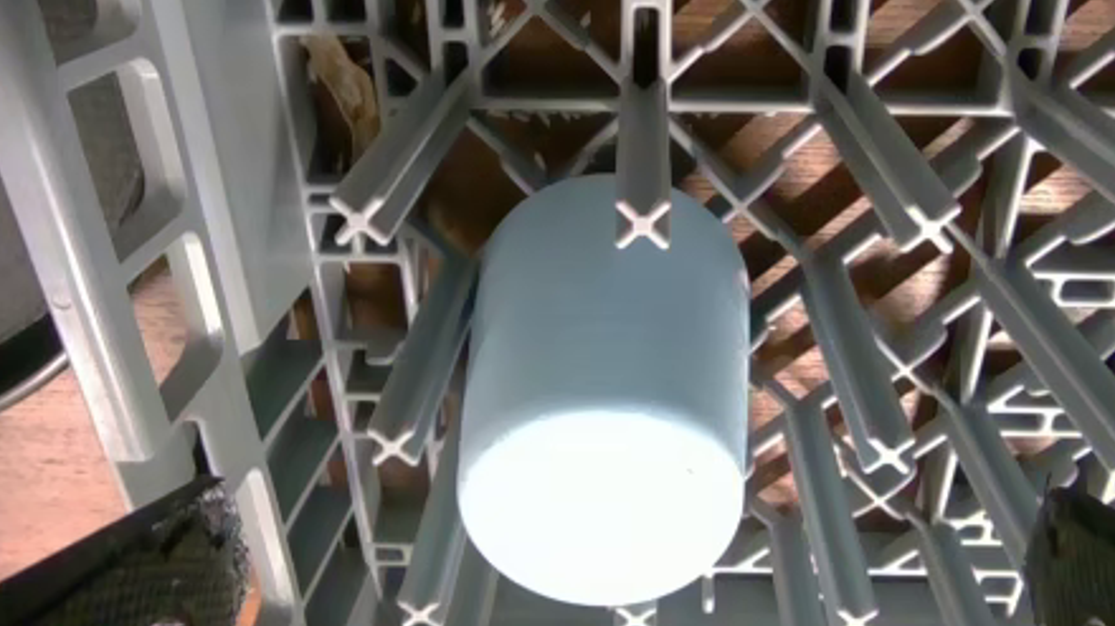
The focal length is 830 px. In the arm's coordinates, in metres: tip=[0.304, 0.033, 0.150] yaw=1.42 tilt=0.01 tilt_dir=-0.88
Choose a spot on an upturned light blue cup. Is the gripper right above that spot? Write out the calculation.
Upturned light blue cup: at (601, 381)
Spot straight below the gripper: (631, 125)
Gap right in the image ≈ -0.006 m
Gap up in the image ≈ -0.023 m
Image right, in the arm's axes = (cos(yaw), sin(yaw)) = (cos(1.42), sin(1.42)) = (0.150, 0.989)
Image up, in the arm's axes = (-sin(yaw), cos(yaw)) = (-0.989, 0.150)
Move = gap right × image right + gap up × image up = -0.006 × (0.150, 0.989) + (-0.023) × (-0.989, 0.150) = (0.022, -0.009) m
New position = tip + move = (0.304, 0.033) + (0.022, -0.009) = (0.326, 0.024) m
Length of the move = √(0.022² + (-0.009)²) = 0.024 m
Lined up (within 0.02 m)? 0.024 ≥ 0.02, so no
